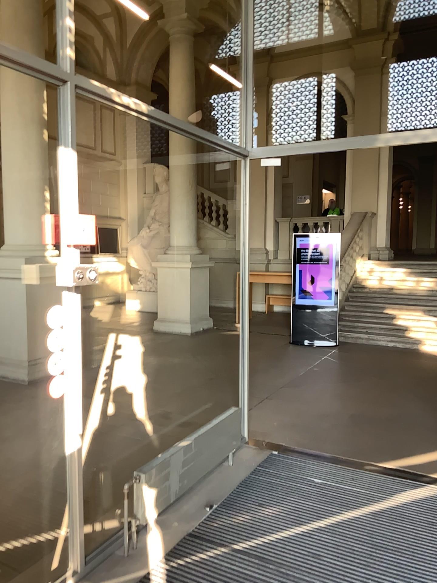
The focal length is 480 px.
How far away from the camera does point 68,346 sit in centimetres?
216

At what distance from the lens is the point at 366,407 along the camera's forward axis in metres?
4.77

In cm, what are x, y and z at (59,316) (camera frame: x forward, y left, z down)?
(215, 70, 14)

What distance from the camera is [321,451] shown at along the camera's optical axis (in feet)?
12.3

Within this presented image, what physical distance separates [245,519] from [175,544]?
1.49 feet

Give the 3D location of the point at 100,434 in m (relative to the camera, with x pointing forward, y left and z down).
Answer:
(3.91, 0.95, 1.21)

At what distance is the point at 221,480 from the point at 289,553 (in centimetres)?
82

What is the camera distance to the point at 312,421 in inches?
173

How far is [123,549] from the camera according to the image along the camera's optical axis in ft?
8.27

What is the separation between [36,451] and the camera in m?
3.69

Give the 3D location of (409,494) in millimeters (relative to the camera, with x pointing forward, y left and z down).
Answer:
(3096, -1229, 1337)

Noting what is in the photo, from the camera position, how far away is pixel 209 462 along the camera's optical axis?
3.21 metres

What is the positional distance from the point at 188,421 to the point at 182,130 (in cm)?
266

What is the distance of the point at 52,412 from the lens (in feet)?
14.8

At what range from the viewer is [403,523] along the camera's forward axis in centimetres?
277

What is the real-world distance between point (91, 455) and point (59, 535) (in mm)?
1141
